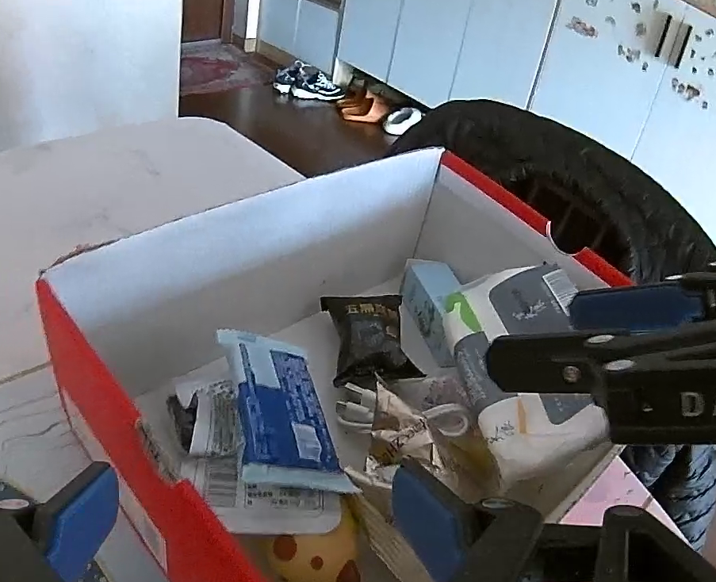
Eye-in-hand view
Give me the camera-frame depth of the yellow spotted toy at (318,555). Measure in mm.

232

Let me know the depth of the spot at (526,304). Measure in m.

0.297

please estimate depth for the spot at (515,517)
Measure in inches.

3.7

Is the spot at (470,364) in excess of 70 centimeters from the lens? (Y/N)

N

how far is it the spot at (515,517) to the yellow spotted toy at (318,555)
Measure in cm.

16.2

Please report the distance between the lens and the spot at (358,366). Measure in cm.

35.8

